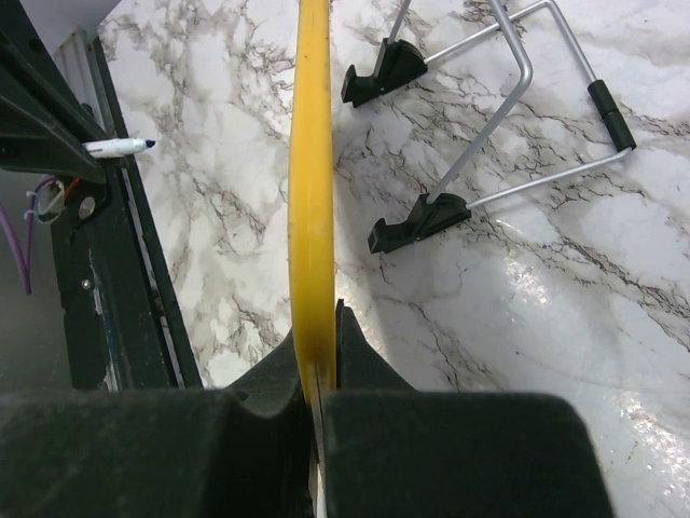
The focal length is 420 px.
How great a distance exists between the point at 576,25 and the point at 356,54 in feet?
0.607

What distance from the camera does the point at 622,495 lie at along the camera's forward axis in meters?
0.222

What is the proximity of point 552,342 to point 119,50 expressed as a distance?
682 millimetres

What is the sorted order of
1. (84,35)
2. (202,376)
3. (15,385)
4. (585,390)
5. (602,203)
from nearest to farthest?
(585,390) → (602,203) → (202,376) → (15,385) → (84,35)

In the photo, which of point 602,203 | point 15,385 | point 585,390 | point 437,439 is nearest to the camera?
point 437,439

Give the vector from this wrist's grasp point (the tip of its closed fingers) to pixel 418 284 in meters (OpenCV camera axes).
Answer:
(0.057, -0.003, 0.157)

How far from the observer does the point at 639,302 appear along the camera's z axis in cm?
24.3

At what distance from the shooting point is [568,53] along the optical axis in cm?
30.3

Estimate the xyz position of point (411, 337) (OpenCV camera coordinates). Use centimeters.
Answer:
(4.5, 5.3, 29.8)

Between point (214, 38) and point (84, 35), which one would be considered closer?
point (214, 38)

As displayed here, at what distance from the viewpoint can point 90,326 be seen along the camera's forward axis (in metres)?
0.460

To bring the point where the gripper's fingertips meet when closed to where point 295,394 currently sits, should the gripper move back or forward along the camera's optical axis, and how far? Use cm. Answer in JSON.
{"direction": "back", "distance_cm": 7.1}

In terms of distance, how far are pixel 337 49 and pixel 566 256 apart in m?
0.289

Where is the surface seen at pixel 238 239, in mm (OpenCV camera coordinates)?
(-103, -21, 399)

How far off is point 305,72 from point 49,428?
60 mm

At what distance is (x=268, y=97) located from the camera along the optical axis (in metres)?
0.435

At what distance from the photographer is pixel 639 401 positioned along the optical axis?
0.230 metres

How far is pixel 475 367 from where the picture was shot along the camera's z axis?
0.273 m

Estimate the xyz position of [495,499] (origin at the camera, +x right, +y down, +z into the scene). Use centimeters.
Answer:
(1.0, 1.6, 2.9)

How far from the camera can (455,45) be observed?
1.135ft

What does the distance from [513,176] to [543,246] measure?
0.182 ft

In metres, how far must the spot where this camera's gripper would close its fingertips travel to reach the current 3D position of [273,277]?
0.227

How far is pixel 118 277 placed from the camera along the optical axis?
1.508ft

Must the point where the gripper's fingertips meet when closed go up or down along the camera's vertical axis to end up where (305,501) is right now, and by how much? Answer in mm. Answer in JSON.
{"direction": "down", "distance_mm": 24}

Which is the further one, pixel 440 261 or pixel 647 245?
pixel 440 261

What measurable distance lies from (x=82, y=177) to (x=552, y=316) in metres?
0.302

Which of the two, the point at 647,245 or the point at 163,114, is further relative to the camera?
the point at 163,114
